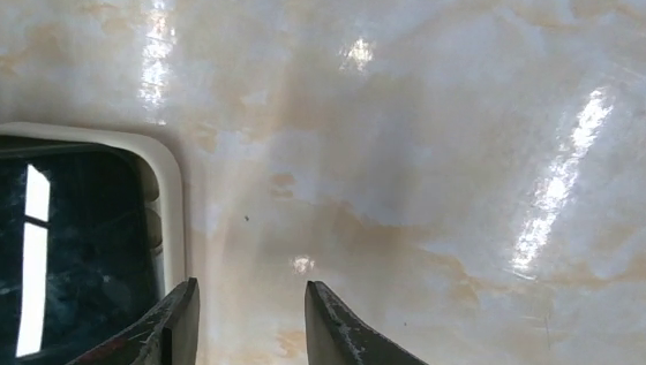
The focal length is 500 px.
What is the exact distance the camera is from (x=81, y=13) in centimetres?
15.2

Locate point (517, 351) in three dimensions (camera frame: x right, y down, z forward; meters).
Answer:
(0.060, 0.053, 0.158)

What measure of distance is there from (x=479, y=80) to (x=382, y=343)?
7.7 centimetres

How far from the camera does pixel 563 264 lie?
0.148 m

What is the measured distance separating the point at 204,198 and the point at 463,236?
81 mm

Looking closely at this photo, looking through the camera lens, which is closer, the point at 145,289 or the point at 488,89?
the point at 488,89

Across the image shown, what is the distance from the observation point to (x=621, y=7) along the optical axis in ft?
0.420

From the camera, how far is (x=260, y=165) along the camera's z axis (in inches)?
6.13

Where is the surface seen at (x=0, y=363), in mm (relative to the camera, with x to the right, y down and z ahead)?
(-111, 62, 155)

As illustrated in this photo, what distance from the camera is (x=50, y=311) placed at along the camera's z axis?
0.155 meters

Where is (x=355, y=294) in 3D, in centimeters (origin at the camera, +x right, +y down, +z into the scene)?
(1.0, 3.7, 16.2)

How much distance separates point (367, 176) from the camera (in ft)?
0.494

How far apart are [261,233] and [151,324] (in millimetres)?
66

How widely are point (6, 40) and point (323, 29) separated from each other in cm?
10.7

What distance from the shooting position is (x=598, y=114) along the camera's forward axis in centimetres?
13.5

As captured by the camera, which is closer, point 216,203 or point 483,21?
point 483,21

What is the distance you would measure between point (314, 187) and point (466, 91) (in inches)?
1.97

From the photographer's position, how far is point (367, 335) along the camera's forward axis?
0.100 metres

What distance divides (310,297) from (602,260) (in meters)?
0.083

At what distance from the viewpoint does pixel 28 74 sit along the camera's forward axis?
16.1 cm

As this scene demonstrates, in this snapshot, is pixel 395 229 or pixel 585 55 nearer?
pixel 585 55
